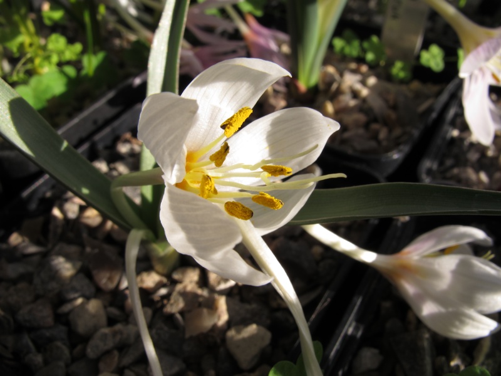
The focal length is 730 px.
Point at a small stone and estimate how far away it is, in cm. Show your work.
Pixel: (110, 339)
Endpoints: (85, 351), (136, 328)
Apparent size = √((136 - 85)² + (351 - 328)²) = 56 px
Real size ≈ 1.2 cm
Distance = focal length × real size / apparent size = 730 × 1.2 / 56 = 15.6 cm
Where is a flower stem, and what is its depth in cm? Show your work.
Pixel: (339, 244)
Endpoints: (302, 225), (373, 261)
Apparent size = √((373 - 302)² + (261 - 225)²) = 80 px
Real size ≈ 1.6 cm
Distance = focal length × real size / apparent size = 730 × 1.6 / 80 = 14.6 cm
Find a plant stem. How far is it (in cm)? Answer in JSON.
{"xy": [133, 182], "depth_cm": 13.2}
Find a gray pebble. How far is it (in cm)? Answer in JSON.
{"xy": [88, 318], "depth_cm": 16.1}
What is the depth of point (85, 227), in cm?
18.2
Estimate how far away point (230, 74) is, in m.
0.128
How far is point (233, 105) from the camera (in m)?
0.132
